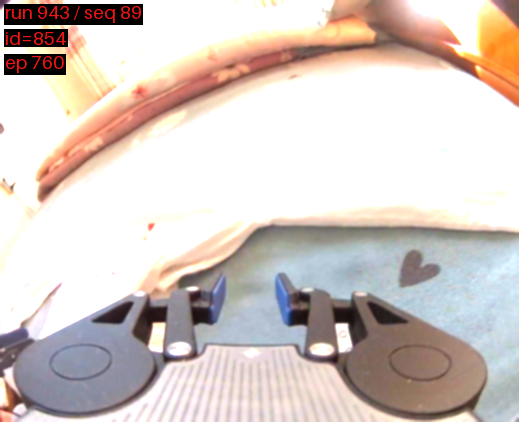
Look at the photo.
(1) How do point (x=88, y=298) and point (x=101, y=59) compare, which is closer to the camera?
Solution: point (x=88, y=298)
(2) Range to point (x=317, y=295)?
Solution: about 9.4 cm
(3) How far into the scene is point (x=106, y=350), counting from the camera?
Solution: about 4.9 cm
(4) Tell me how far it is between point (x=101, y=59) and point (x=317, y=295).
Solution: about 283.1 cm
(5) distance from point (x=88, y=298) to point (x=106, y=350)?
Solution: about 26.8 cm
